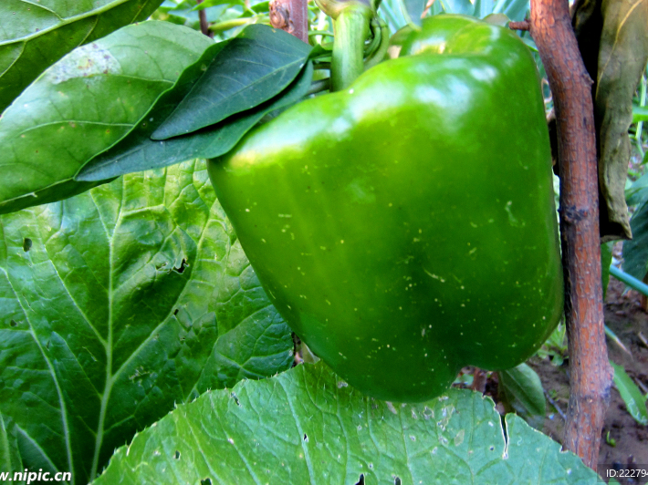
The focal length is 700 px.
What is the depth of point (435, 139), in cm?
15.7
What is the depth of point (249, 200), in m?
0.164
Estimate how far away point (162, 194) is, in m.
0.247
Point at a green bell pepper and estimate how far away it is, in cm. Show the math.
Position in the image: (409, 214)
Edge pixels: (360, 390), (462, 18)
Size in the image = √((462 - 360)² + (390 - 18)²) = 386 px
Real size ≈ 9.1 cm
Distance from the camera = focal length · real size / size in the image = 700 · 9.1 / 386 = 16.5 cm
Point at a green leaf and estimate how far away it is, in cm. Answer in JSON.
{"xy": [67, 123], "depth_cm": 15.1}
